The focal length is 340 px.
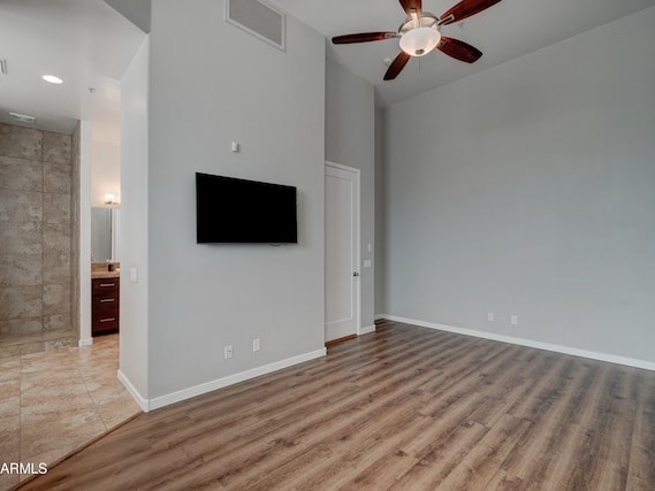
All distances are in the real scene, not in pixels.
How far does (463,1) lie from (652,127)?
2.86 meters

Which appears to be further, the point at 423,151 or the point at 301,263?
the point at 423,151

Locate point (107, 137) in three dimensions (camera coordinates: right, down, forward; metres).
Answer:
(-3.44, -1.69, 5.31)

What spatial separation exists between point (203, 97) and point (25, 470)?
9.69 ft

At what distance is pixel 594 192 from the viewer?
4016 millimetres

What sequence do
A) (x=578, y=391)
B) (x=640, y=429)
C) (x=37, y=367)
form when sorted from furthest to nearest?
(x=37, y=367) > (x=578, y=391) > (x=640, y=429)

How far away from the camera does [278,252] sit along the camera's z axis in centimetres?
365

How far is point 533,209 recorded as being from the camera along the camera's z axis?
14.7 feet

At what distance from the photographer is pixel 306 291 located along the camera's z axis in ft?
13.0

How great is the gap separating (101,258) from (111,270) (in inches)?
10.0

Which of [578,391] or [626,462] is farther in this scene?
[578,391]

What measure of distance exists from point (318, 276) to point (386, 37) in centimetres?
256

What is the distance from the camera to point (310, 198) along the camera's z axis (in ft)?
13.1

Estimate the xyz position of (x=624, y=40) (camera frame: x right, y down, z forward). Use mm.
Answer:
(3425, -2361, 3818)

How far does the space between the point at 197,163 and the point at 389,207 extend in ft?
12.8

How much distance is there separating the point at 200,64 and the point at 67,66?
127cm

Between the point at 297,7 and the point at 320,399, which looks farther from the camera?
the point at 297,7

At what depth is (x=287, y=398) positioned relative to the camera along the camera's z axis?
2.99m

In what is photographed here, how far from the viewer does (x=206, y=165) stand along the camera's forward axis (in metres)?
3.08

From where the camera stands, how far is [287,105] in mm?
3733

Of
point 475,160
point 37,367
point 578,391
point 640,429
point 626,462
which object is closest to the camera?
point 626,462

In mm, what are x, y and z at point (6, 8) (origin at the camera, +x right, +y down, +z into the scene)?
(-2220, -1639, 2358)

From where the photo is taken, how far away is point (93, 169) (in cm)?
570
